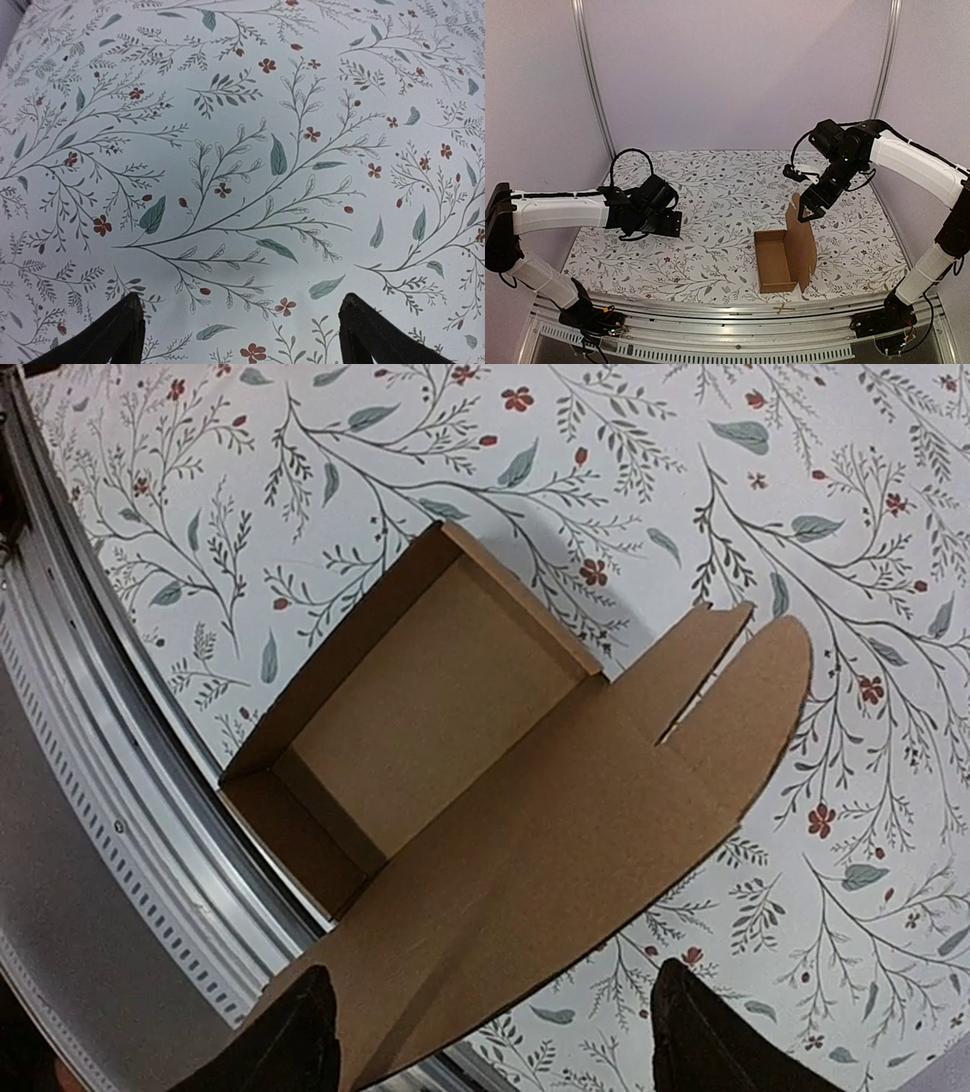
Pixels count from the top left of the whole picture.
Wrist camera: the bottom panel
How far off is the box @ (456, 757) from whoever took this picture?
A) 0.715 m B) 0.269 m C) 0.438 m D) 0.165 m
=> B) 0.269 m
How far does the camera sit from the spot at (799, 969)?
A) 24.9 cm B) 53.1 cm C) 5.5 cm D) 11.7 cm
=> A) 24.9 cm
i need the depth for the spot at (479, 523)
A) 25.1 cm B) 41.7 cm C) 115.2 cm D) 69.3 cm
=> A) 25.1 cm
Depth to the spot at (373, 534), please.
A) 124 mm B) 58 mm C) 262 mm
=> C) 262 mm
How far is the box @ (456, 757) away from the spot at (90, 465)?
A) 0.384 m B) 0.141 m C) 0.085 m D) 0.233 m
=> A) 0.384 m
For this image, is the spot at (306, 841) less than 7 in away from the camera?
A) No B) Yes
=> A) No
